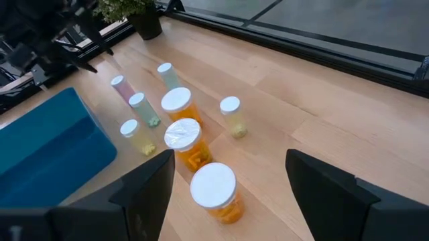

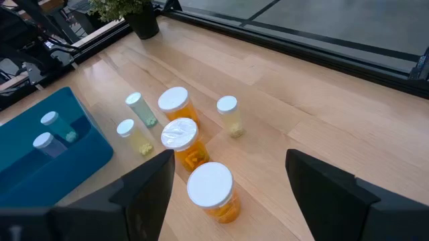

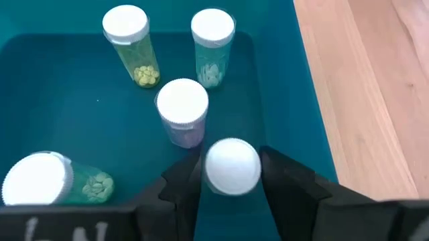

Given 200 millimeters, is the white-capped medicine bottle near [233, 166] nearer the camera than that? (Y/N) Y
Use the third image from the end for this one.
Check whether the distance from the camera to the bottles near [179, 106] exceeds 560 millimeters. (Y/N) N
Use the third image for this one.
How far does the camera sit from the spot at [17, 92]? approximately 198 millimeters
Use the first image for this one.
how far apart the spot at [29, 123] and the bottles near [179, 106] approximately 339 millimeters
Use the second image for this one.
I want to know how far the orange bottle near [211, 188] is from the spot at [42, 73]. approximately 670 millimeters
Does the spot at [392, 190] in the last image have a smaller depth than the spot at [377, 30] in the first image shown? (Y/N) Y
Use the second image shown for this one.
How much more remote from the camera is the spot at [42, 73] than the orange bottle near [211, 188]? approximately 405 millimeters
